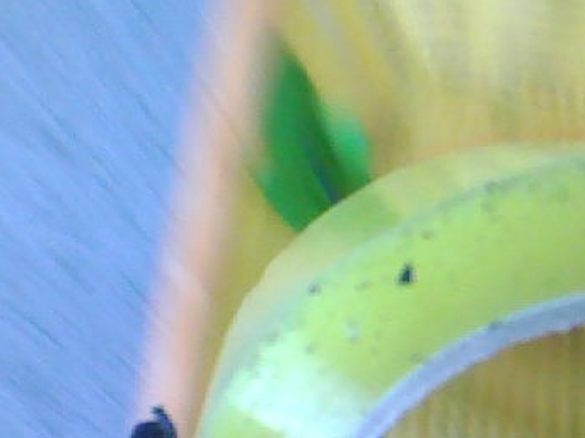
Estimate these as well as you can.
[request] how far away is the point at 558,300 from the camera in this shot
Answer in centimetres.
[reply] 8.1
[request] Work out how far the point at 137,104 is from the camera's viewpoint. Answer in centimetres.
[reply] 28.4
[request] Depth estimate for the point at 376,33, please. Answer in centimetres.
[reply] 24.2
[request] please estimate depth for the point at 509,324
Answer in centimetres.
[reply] 8.1
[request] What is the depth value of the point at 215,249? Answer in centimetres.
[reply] 20.6
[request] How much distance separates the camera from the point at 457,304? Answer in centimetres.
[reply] 8.0
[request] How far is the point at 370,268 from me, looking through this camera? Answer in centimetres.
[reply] 7.9
